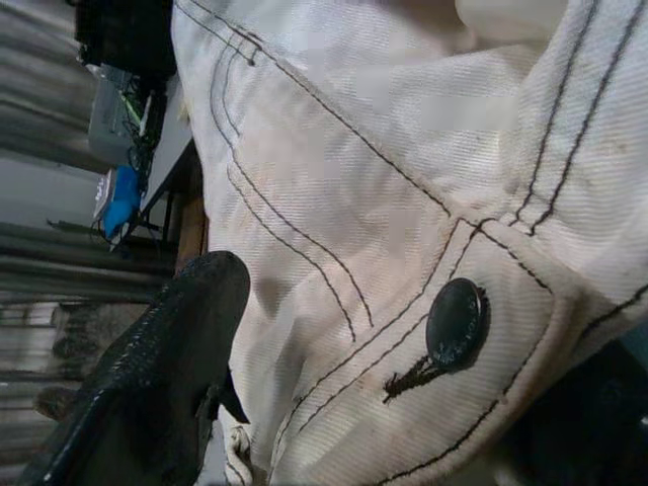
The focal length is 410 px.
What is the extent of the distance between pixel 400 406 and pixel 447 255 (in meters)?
0.027

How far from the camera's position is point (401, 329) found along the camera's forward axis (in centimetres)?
7.7

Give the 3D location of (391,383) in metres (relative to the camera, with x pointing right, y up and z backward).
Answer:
(0.011, -0.024, -0.072)

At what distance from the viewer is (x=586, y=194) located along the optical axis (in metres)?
0.061

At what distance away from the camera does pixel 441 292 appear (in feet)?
0.220

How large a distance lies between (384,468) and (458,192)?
2.05 inches

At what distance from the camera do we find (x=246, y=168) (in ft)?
0.455

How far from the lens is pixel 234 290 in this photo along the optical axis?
8.8 cm

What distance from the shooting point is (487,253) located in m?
0.066

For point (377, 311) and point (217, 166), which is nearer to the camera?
point (377, 311)

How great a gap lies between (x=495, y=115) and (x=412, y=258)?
1.27 inches

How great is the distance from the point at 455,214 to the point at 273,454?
0.069 metres

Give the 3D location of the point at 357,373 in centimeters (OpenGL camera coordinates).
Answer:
(0.6, -2.5, -8.2)

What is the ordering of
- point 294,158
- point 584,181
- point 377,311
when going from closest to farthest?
point 584,181 → point 377,311 → point 294,158

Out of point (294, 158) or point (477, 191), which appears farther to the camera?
point (294, 158)

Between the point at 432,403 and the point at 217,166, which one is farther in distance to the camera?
the point at 217,166

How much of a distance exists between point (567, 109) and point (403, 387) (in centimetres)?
5.0

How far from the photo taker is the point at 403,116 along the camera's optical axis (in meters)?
0.096

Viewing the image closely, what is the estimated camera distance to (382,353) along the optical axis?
0.078 m

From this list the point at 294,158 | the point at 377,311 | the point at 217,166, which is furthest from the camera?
the point at 217,166

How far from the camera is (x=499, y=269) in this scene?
0.205 feet

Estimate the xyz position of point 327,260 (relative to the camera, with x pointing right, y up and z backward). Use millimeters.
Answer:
(0, -4, -107)

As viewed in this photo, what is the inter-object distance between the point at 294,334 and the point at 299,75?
7.8 cm
